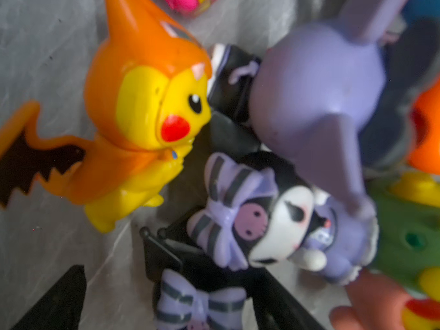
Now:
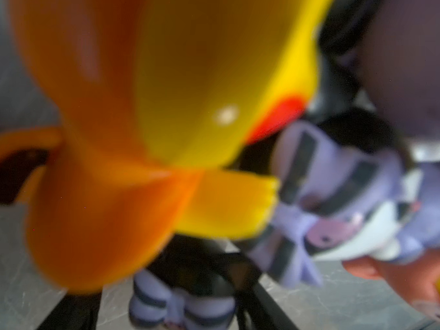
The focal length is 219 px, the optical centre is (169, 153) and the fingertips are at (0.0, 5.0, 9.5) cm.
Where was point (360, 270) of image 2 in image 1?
[346, 325]
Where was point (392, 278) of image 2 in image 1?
[370, 326]
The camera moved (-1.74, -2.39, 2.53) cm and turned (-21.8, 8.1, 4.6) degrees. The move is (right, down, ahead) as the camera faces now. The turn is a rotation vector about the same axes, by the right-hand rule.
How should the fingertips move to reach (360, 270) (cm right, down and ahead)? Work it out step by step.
In image 1: (346, 325)
Lens distortion: small
With the camera's turn undone = (346, 325) rotated by (21.8, -8.1, -4.6) degrees = (283, 199)
Parallax in x = 283 − 360 = -77 px
Pixels from centre = 283 − 169 = 114 px
Depth = (focal length × move right − pixels from centre × move ahead) ÷ parallax = (219 × (-1.74) − 114 × 2.53) ÷ (-77) = (-381.06 − 288.42) ÷ (-77) = -669.48 ÷ (-77) = 8.7 cm
Right of the camera ≈ 7.6 cm
Down from the camera ≈ 4.4 cm
Offset = (right, down, depth) − fingertips = (7.6, 4.4, 8.7) − (0.0, 5.0, 9.5) = (7.6, -0.6, -0.8) cm
If I closed now, would that point be between the fingertips? no
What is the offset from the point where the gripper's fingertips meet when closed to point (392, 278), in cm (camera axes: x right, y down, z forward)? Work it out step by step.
In image 1: (370, 326)
Lens distortion: small
With the camera's turn undone = (370, 326) rotated by (21.8, -8.1, -4.6) degrees = (300, 198)
Parallax in x = 300 − 392 = -92 px
Pixels from centre = 300 − 169 = 131 px
Depth = (focal length × move right − pixels from centre × move ahead) ÷ parallax = (219 × (-1.74) − 131 × 2.53) ÷ (-92) = (-381.06 − 331.43) ÷ (-92) = -712.49 ÷ (-92) = 7.7 cm
Right of the camera ≈ 8.0 cm
Down from the camera ≈ 4.2 cm
Offset = (right, down, depth) − fingertips = (8.0, 4.2, 7.7) − (0.0, 5.0, 9.5) = (8.0, -0.8, -1.8) cm
If I closed now, would that point be between the fingertips? no
